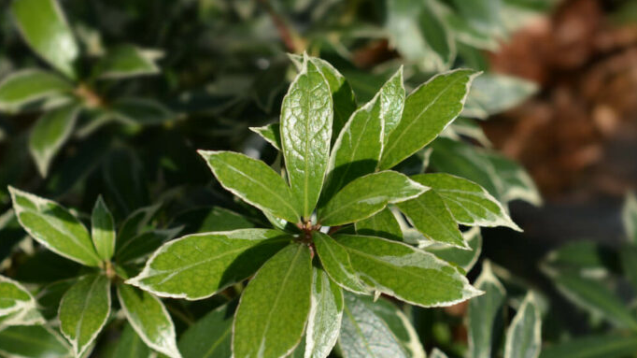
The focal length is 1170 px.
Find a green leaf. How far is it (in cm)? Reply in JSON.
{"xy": [208, 261], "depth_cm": 33.2}
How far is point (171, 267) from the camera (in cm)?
32.8
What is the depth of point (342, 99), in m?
0.347
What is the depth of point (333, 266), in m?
0.328
